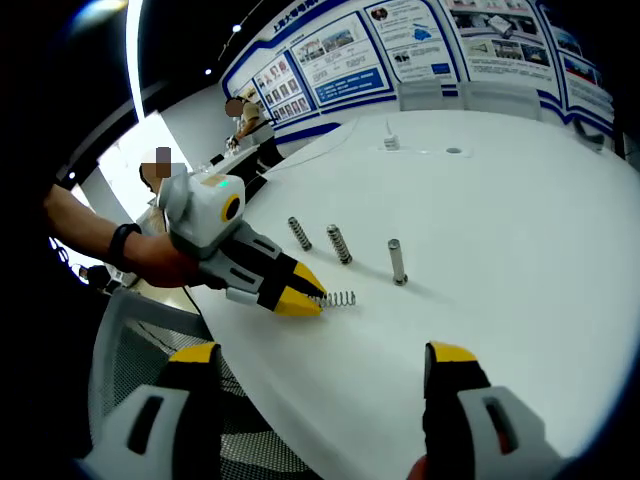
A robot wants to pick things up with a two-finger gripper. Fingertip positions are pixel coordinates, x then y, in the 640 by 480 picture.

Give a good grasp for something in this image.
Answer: [[321, 249], [360, 241]]

